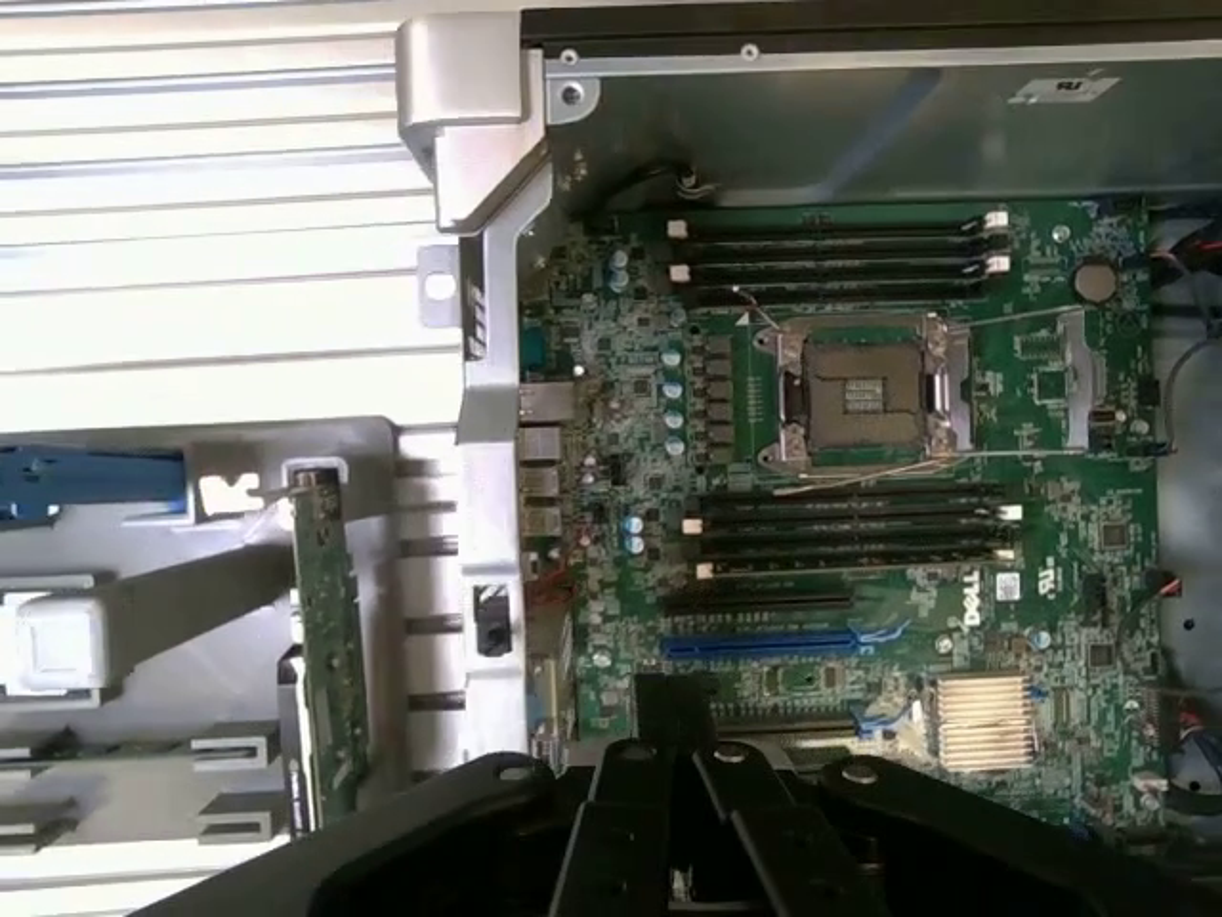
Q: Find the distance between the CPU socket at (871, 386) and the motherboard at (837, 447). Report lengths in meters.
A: 0.034 m
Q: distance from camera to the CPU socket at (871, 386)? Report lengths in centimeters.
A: 35.5 cm
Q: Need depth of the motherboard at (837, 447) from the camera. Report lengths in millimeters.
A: 354 mm
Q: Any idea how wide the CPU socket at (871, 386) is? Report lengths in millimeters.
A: 83 mm
